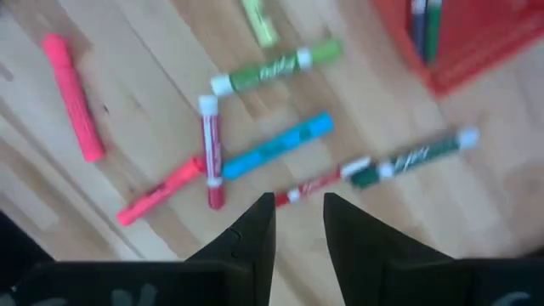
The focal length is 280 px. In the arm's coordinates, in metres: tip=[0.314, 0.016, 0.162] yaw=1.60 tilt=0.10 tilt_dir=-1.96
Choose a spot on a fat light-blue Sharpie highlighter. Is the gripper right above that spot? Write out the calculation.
Fat light-blue Sharpie highlighter: pixel (314, 127)
Spot straight below the gripper: (299, 118)
Error right in the picture ≈ 0.015 m
Error up in the picture ≈ -0.006 m
Picture right, in the arm's axes = (cos(yaw), sin(yaw)) = (cos(1.60), sin(1.60)) = (-0.029, 1.000)
Picture up, in the arm's axes = (-sin(yaw), cos(yaw)) = (-1.000, -0.029)
Move = error right × picture right + error up × picture up = 0.015 × (-0.029, 1.000) + (-0.006) × (-1.000, -0.029) = (0.006, 0.015) m
New position = tip + move = (0.314, 0.016) + (0.006, 0.015) = (0.320, 0.031) m
Distance to move = √(0.006² + 0.015²) = 0.016 m
Lined up (within 0.02 m)? 0.016 < 0.02, so yes
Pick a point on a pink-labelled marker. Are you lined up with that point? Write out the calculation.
Pink-labelled marker: pixel (55, 46)
Spot straight below the gripper: (299, 118)
Error right in the picture ≈ -0.225 m
Error up in the picture ≈ 0.068 m
Picture right, in the arm's axes = (cos(yaw), sin(yaw)) = (cos(1.60), sin(1.60)) = (-0.029, 1.000)
Picture up, in the arm's axes = (-sin(yaw), cos(yaw)) = (-1.000, -0.029)
Move = error right × picture right + error up × picture up = -0.225 × (-0.029, 1.000) + 0.068 × (-1.000, -0.029) = (-0.061, -0.227) m
New position = tip + move = (0.314, 0.016) + (-0.061, -0.227) = (0.253, -0.211) m
Distance to move = √((-0.061)² + (-0.227)²) = 0.235 m
Lined up (within 0.02 m)? 0.235 ≥ 0.02, so no
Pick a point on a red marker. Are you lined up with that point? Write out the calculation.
Red marker: pixel (188, 172)
Spot straight below the gripper: (299, 118)
Error right in the picture ≈ -0.113 m
Error up in the picture ≈ -0.057 m
Picture right, in the arm's axes = (cos(yaw), sin(yaw)) = (cos(1.60), sin(1.60)) = (-0.029, 1.000)
Picture up, in the arm's axes = (-sin(yaw), cos(yaw)) = (-1.000, -0.029)
Move = error right × picture right + error up × picture up = -0.113 × (-0.029, 1.000) + (-0.057) × (-1.000, -0.029) = (0.060, -0.111) m
New position = tip + move = (0.314, 0.016) + (0.060, -0.111) = (0.374, -0.095) m
Distance to move = √(0.060² + (-0.111)²) = 0.126 m
Lined up (within 0.02 m)? 0.126 ≥ 0.02, so no
